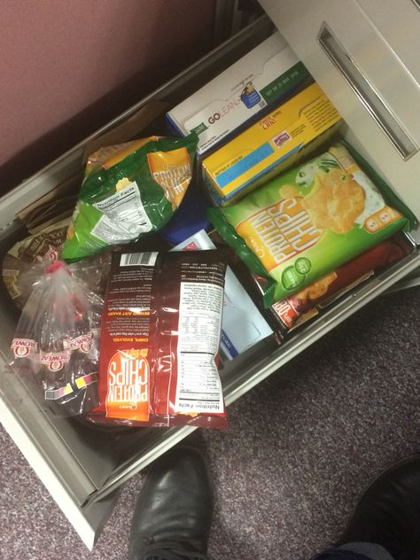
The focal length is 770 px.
the red snack bag near (161,339) depth estimate ... 82 cm
the yellow cardboard box near (269,145) depth estimate ... 85 cm
the black leather boot near (174,509) depth estimate ... 109 cm
